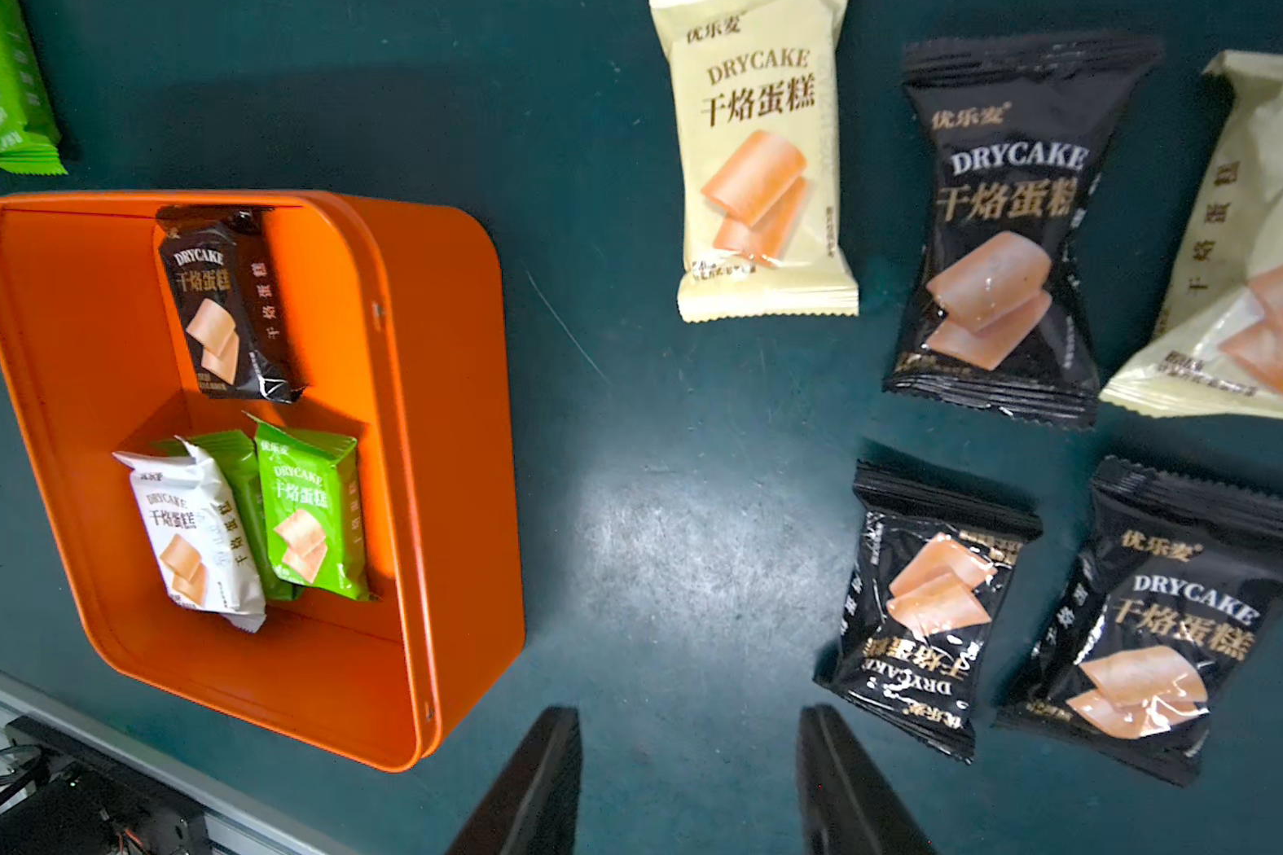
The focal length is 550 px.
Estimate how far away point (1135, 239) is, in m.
0.14
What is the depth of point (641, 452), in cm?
20.5
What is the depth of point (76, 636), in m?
0.38
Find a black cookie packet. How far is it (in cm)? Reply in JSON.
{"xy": [1198, 554], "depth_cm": 14.3}
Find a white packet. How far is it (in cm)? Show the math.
Pixel: (182, 493)
Edge pixels: (166, 457), (231, 623)
Apparent size = sqrt((231 - 166)^2 + (623 - 457)^2) = 178 px
Real size ≈ 7.6 cm
Distance from the camera = focal length * real size / apparent size = 550 * 7.6 / 178 = 23.5 cm
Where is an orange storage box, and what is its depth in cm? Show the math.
Pixel: (362, 677)
Edge pixels: (42, 494), (512, 461)
Apparent size = sqrt((512 - 42)^2 + (494 - 461)^2) = 471 px
Real size ≈ 20.1 cm
Distance from the camera = focal length * real size / apparent size = 550 * 20.1 / 471 = 23.5 cm
